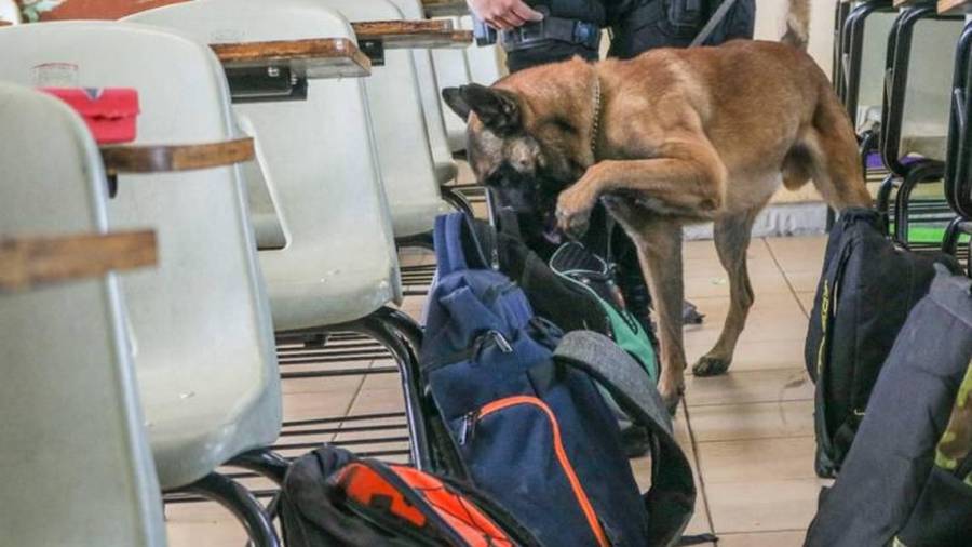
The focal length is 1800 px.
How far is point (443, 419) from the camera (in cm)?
294.6
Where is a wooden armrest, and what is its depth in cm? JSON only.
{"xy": [298, 56], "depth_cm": 280.9}
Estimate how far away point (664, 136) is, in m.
4.03
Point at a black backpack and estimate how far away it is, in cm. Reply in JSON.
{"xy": [859, 324], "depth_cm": 331.8}
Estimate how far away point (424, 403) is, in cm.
302.4
